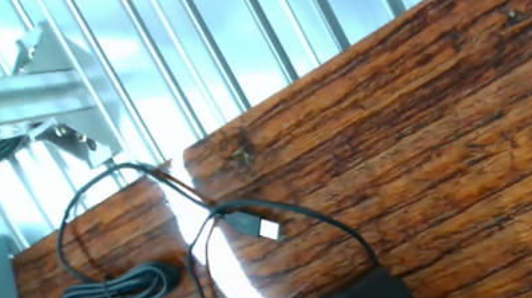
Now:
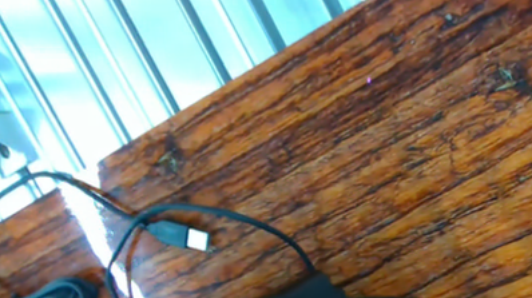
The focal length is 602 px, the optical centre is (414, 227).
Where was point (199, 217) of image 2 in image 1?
[271, 208]
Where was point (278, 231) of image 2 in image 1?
[342, 224]
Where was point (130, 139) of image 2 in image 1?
[205, 134]
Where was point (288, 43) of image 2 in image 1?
[352, 42]
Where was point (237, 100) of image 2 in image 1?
[304, 98]
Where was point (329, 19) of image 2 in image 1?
[392, 17]
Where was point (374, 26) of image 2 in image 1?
[437, 24]
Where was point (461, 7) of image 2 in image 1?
[525, 4]
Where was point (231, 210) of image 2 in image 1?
[299, 203]
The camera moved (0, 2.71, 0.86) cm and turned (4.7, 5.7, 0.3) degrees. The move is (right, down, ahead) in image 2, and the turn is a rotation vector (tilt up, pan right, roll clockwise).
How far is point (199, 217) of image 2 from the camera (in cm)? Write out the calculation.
Same point in image 1: (271, 208)
Lens distortion: small
With the camera's turn undone = (271, 208) rotated by (-4.7, -5.7, -0.3) degrees = (206, 259)
Parallax in y = 259 - 217 = 42 px
Pixels from centre = 259 - 227 = 32 px
Depth = (focal length × move down - pixels from centre × move ahead) / parallax = (602 × 2.71 - 32 × 0.86) / 42 = (1631.42 - 27.52) / 42 = 1603.9 / 42 = 38.2 cm
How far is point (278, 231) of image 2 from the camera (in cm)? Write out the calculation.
Same point in image 1: (342, 224)
Lens distortion: small
With the camera's turn undone = (342, 224) rotated by (-4.7, -5.7, -0.3) degrees = (280, 274)
Parallax in y = 274 - 231 = 43 px
Pixels from centre = 274 - 227 = 47 px
Depth = (focal length × move down - pixels from centre × move ahead) / parallax = (602 × 2.71 - 47 × 0.86) / 43 = (1631.42 - 40.42) / 43 = 1591 / 43 = 37.0 cm
